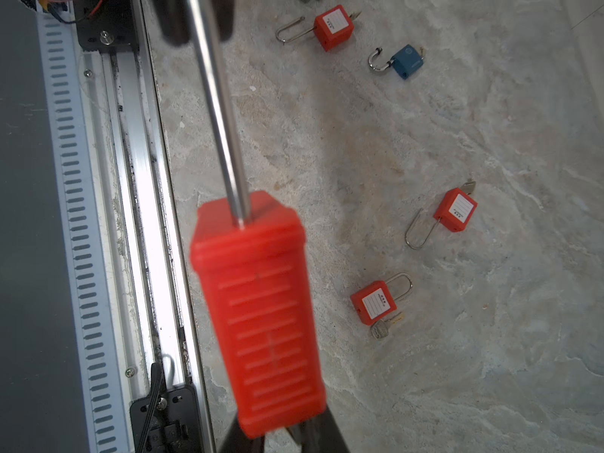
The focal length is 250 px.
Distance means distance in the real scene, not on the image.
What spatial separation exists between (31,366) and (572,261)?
0.76m

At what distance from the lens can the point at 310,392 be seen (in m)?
0.06

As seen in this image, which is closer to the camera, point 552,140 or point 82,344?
point 82,344

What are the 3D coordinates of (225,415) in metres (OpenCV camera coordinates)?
(-0.093, 0.216, 0.288)

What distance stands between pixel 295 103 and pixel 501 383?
47.7cm

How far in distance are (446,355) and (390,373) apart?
0.287 ft

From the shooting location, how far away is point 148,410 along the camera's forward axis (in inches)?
10.12

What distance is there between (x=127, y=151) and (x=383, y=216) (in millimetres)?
360

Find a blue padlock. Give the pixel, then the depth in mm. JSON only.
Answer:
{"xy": [406, 62], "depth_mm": 416}

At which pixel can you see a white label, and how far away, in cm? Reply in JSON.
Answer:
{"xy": [374, 304], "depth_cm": 33.5}

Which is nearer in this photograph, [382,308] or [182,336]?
[182,336]

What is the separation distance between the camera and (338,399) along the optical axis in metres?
0.32

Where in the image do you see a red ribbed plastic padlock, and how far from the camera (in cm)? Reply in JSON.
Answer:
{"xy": [261, 325], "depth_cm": 5.6}

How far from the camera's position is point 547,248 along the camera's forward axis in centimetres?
43.6

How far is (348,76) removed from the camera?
0.41 m

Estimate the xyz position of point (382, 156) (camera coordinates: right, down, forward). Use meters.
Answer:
(0.117, -0.095, 0.398)

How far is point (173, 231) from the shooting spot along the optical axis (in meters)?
0.31

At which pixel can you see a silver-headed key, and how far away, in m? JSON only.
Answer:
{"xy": [381, 328], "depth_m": 0.351}

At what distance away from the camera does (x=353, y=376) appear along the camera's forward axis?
33.3 cm

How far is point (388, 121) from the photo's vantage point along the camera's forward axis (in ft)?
1.34

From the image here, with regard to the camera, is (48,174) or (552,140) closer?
(48,174)
